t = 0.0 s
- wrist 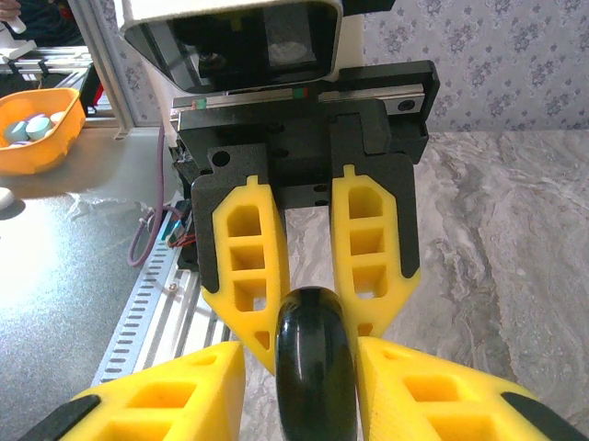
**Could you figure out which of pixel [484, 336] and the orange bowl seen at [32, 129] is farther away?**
orange bowl seen at [32, 129]

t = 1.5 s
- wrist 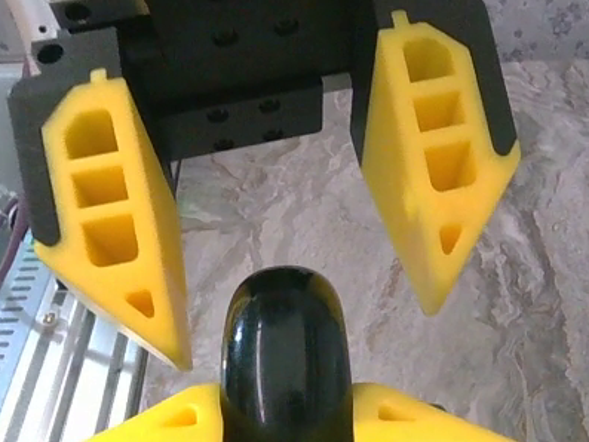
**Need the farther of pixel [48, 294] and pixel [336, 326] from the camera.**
pixel [48, 294]

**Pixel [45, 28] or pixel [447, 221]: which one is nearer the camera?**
pixel [447, 221]

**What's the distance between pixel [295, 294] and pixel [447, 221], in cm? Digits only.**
4.7

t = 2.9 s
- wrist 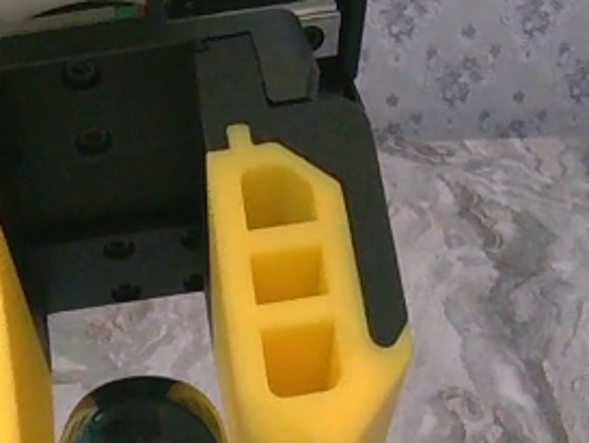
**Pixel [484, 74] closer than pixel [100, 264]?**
no

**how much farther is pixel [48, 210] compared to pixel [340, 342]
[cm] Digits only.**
3.9

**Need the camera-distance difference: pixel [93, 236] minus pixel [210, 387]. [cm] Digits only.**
-35.7

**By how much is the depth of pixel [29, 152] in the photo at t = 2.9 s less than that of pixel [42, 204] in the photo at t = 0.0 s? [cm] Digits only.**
44.4

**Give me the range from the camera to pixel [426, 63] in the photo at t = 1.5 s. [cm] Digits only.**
13.5

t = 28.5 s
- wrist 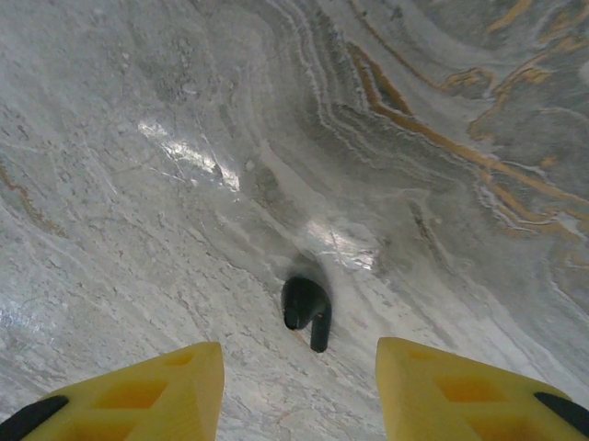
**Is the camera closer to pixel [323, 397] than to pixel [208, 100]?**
no

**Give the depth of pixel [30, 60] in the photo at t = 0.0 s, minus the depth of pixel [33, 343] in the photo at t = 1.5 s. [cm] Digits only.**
61.2

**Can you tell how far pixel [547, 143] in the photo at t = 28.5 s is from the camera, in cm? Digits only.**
8.3

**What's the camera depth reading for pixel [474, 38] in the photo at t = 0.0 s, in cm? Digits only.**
65.0

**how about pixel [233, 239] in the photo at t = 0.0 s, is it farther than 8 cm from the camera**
yes

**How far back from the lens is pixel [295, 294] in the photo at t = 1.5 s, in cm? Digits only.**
9.1

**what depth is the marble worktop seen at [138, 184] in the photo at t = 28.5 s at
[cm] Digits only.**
10.7

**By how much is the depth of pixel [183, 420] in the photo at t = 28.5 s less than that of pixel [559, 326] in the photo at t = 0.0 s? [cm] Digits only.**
33.7

